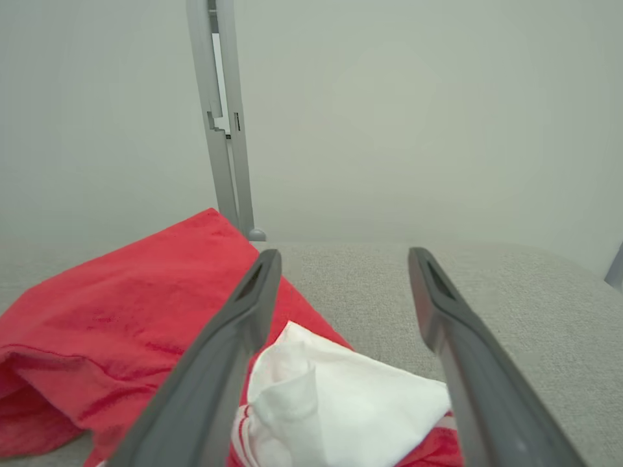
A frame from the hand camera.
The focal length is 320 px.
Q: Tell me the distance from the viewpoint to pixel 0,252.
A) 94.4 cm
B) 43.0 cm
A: B)
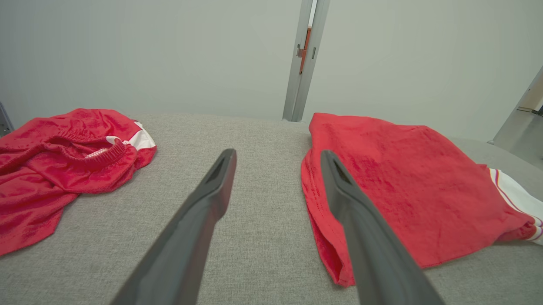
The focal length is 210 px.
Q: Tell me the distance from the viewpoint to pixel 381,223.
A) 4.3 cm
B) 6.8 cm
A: B)
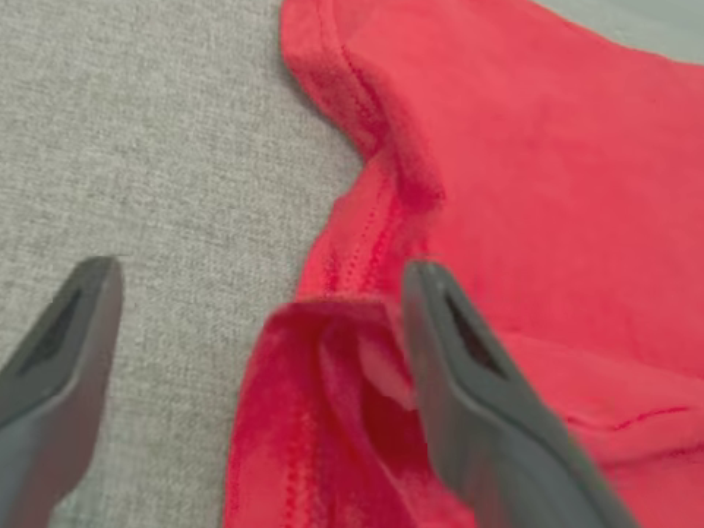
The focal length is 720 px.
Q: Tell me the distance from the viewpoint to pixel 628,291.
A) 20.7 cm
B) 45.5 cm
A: A)
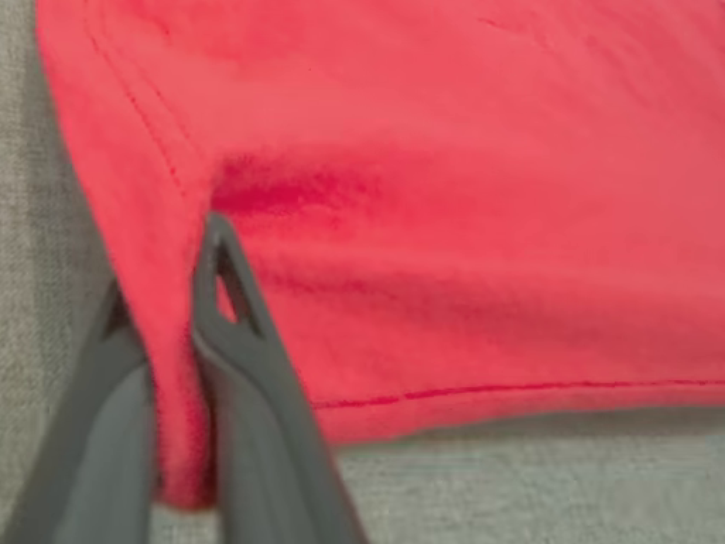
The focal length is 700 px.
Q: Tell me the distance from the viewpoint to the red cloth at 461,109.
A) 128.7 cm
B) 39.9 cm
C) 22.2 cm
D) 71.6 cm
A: C)
